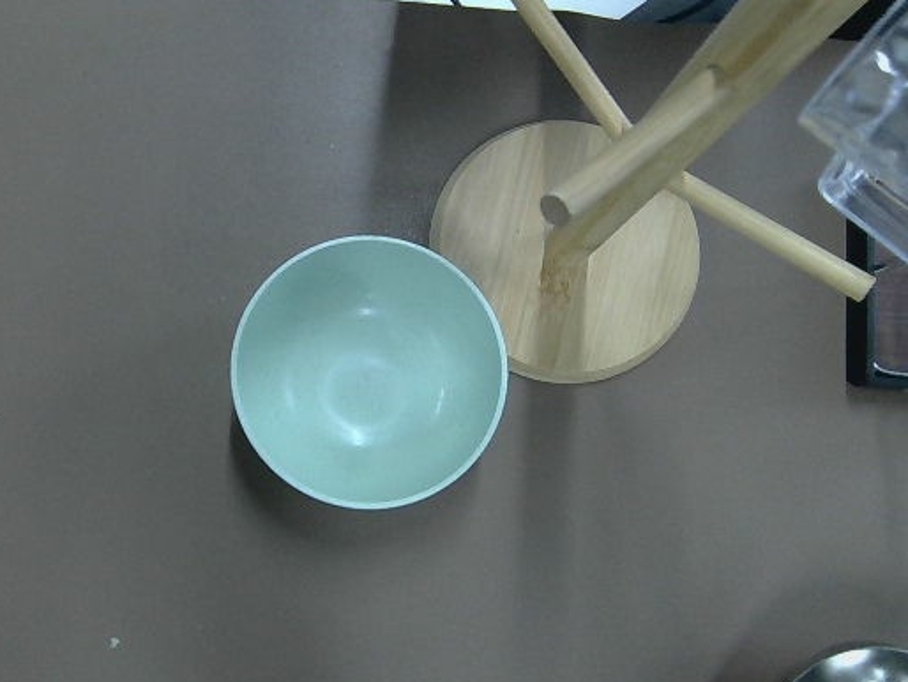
Operator: Edge to edge, how wide is the green bowl at pixel (371,357)?
Robot: About 0.133 m
